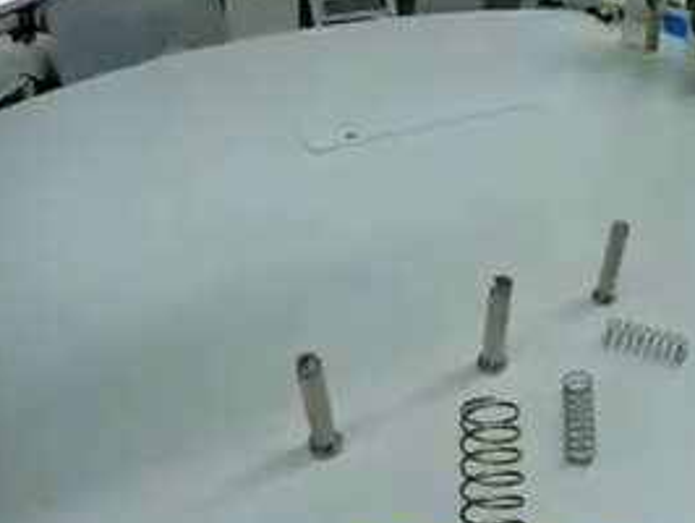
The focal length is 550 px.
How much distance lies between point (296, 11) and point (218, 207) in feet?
8.691

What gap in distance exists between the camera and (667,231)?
1.300 ft

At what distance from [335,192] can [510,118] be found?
0.841ft

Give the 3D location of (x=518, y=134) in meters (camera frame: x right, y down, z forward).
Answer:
(0.181, -0.140, 0.568)

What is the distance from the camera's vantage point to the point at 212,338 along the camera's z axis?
1.105ft

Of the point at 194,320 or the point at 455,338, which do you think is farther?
the point at 194,320

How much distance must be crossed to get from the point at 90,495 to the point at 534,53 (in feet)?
2.993

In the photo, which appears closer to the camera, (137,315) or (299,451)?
(299,451)

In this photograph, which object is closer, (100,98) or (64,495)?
(64,495)

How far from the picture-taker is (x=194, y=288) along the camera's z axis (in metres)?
0.381

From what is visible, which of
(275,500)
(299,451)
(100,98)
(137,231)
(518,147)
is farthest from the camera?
(100,98)

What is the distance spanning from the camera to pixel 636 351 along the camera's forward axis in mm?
291

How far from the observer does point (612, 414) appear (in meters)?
0.258

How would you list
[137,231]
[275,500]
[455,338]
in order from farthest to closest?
[137,231] > [455,338] > [275,500]

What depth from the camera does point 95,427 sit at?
0.284m

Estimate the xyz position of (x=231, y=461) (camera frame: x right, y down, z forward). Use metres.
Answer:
(-0.062, 0.097, 0.261)

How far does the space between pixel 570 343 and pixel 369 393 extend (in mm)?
123

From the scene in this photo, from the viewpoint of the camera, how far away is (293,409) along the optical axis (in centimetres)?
28.6

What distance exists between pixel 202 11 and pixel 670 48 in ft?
3.610

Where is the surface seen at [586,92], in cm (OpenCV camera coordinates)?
(32.2, -24.2, 69.3)

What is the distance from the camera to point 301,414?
0.283 metres

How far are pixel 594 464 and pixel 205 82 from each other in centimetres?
77.0

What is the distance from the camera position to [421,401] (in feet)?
0.925
